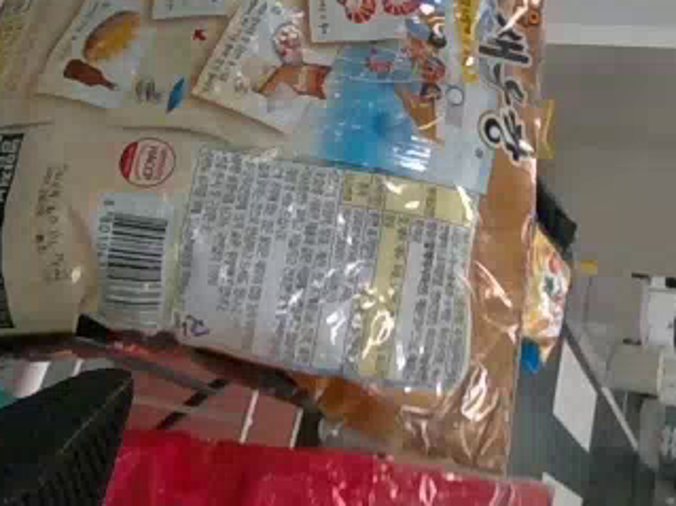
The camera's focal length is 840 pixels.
### Can you tell me whether the beige bag near (255, 178) or the spot at (102, 392) is closer to the camera?
The spot at (102, 392) is closer.

### The beige bag near (255, 178) to the spot at (437, 149), how far?
About 5.5 cm, straight-line.

### depth from camera for the spot at (66, 257)
Roughly 25.2 cm.

### How far apart are the spot at (140, 208) and the spot at (41, 212) in real space, point to point?
Straight line: 3.2 cm.

